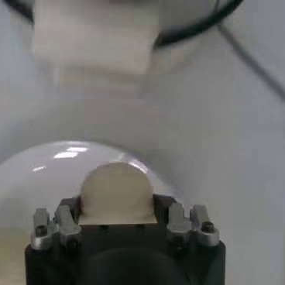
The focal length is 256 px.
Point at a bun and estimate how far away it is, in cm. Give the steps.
Position in the image: (116, 191)
Edge pixels: (80, 193), (152, 192)
Size in the image = √((152 − 80)² + (193 − 192)²) = 72 px
Actual size ≈ 6.6 cm
Distance = focal length × actual size ÷ size in the image = 256 × 6.6 ÷ 72 = 23.5 cm
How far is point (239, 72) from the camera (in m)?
0.39
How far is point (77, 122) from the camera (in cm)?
36.3
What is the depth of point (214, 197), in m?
0.37
